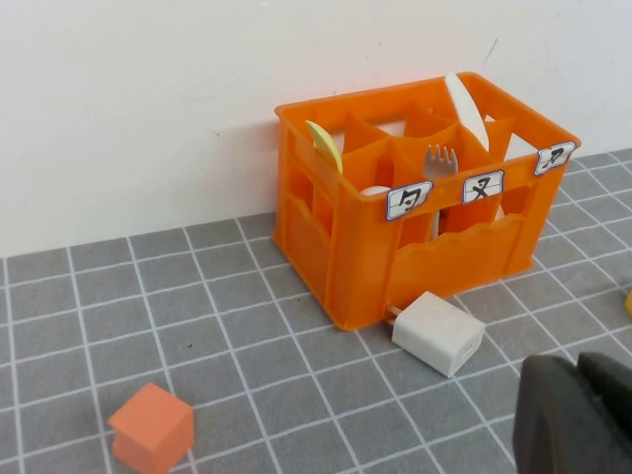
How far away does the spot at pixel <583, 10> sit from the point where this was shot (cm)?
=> 62.7 cm
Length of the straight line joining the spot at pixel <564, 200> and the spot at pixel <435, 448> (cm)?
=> 36.9 cm
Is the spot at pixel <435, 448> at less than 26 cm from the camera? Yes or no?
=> no
